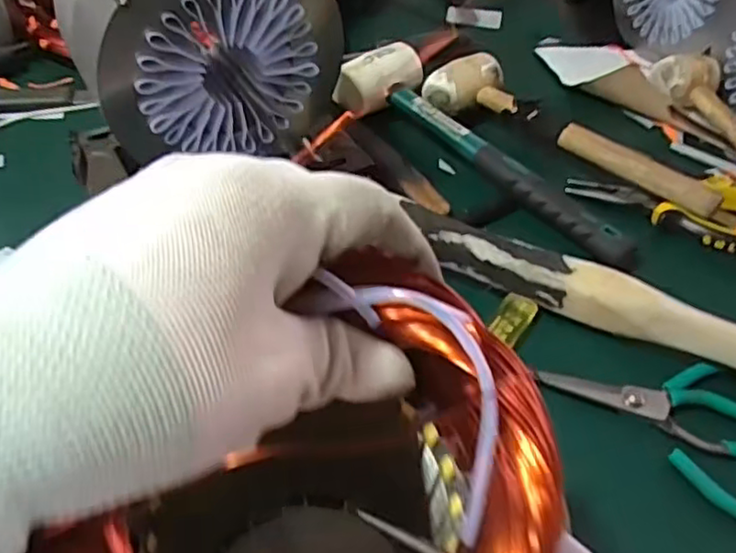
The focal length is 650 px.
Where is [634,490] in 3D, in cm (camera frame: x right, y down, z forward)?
(14.6, 11.7, 35.7)

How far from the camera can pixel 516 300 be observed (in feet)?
1.435

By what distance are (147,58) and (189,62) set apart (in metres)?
0.026

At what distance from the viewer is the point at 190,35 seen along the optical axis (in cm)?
37.1

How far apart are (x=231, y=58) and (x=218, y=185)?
0.886ft

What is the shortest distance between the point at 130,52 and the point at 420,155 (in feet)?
0.885

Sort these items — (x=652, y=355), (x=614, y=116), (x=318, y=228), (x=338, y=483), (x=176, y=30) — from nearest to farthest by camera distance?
(x=318, y=228) < (x=338, y=483) < (x=176, y=30) < (x=652, y=355) < (x=614, y=116)

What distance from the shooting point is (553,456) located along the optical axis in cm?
17.0

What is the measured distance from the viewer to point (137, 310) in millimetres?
137

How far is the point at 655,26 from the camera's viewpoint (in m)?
0.685

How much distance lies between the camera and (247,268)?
0.152 metres

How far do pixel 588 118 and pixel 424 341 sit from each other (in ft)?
1.636

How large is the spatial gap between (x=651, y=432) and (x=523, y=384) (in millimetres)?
241

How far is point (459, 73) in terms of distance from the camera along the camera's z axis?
566 mm

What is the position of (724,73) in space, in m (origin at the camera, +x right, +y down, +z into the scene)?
(0.334, -0.190, 0.610)

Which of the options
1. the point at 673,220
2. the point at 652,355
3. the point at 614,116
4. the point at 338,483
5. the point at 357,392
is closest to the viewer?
the point at 357,392

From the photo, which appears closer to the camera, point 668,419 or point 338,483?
point 338,483

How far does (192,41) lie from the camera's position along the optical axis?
37.5 centimetres

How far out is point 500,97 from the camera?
1.849ft

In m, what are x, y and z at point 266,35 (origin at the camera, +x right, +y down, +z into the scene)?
(-0.061, -0.146, 0.394)

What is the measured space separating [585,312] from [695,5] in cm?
40.4

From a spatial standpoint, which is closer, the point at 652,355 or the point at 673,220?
the point at 652,355
